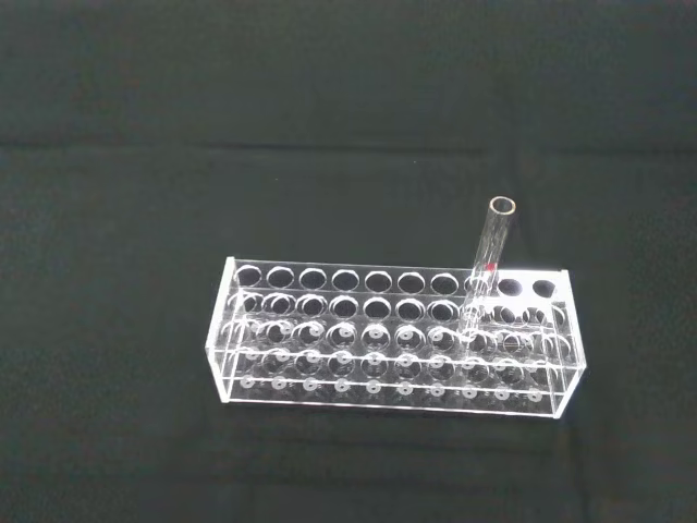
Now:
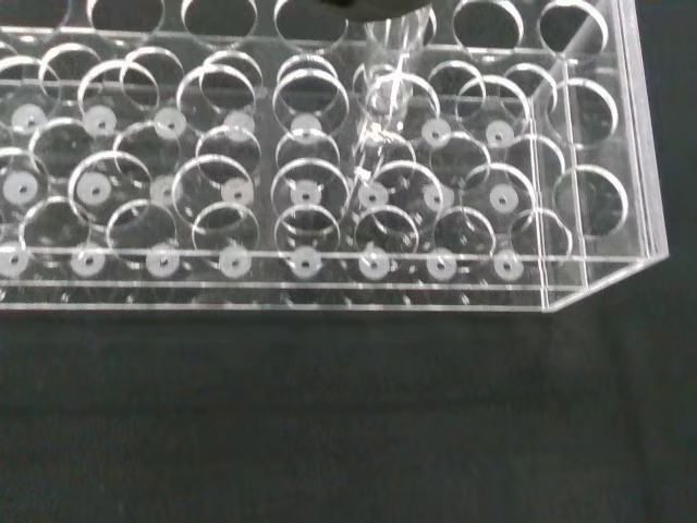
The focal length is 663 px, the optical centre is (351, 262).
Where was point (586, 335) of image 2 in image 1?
[576, 429]
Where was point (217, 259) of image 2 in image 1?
[397, 388]
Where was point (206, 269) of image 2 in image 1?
[392, 391]
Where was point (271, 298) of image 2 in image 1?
[421, 405]
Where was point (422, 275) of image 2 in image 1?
[492, 398]
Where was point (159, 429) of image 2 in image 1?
[371, 460]
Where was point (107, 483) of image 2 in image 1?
[350, 481]
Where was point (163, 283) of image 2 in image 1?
[370, 395]
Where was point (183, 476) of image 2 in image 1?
[383, 481]
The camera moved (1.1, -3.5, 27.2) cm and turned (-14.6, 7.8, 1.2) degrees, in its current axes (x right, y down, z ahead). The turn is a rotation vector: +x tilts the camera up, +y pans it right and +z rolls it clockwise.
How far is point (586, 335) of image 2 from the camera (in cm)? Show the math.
Match in image 1: (576, 429)
Lens distortion: small
With the camera's turn undone = (576, 429) rotated by (14.6, -7.8, -1.2) degrees = (475, 250)
Disparity in x = 475 − 586 = -111 px
Pixels from centre = 475 − 351 = 124 px
Depth = (focal length × move right − pixels from centre × move ahead) ÷ disparity = (663 × 1.1 − 124 × 27.2) ÷ (-111) = (729.3 − 3372.8) ÷ (-111) = -2643.5 ÷ (-111) = 23.8 cm
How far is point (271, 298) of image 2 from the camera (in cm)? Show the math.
Match in image 1: (421, 405)
Lens distortion: small
With the camera's turn undone = (421, 405) rotated by (14.6, -7.8, -1.2) degrees = (331, 233)
Disparity in y = 233 − 298 = -65 px
Pixels from centre = 233 − 262 = -29 px
Depth = (focal length × move down − pixels from centre × move ahead) ÷ disparity = (663 × (-3.5) − (-29) × 27.2) ÷ (-65) = (-2320.5 − (-788.8)) ÷ (-65) = -1531.7 ÷ (-65) = 23.6 cm
